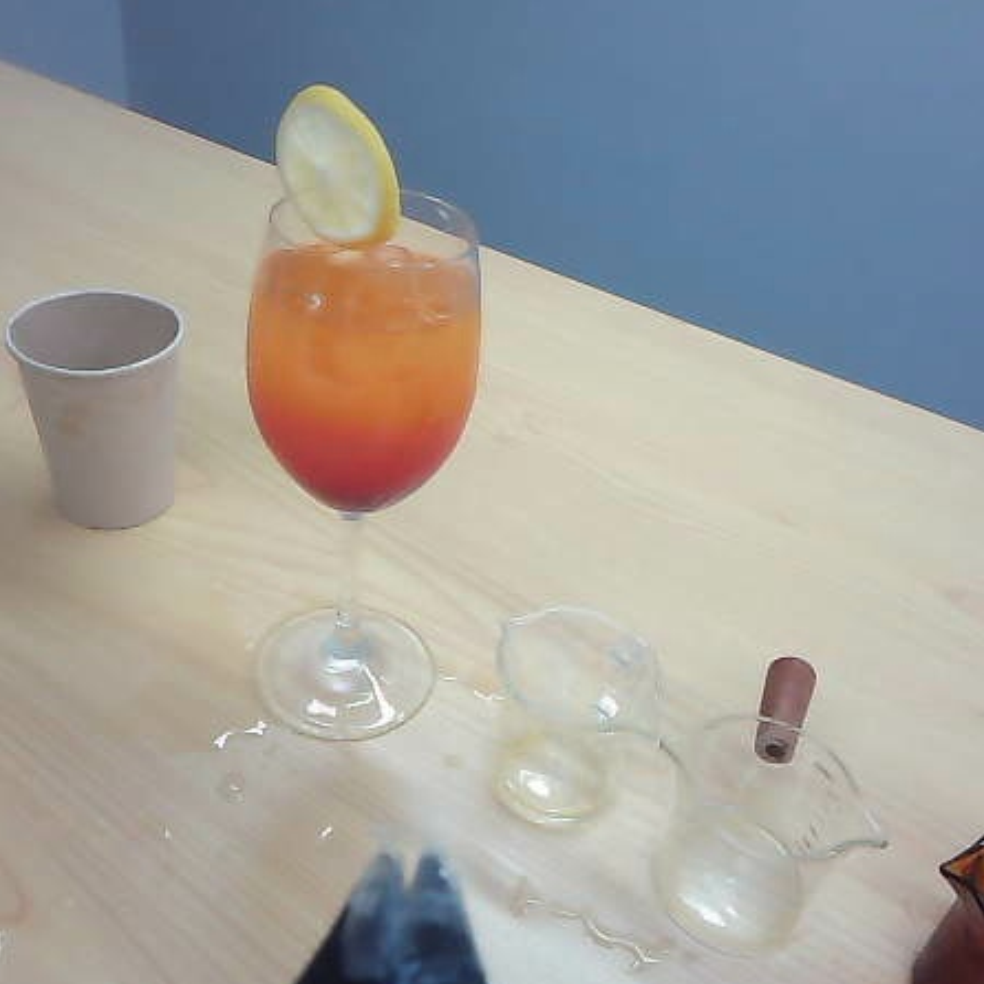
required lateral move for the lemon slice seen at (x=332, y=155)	Left.
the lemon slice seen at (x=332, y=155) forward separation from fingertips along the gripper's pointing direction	267 millimeters.
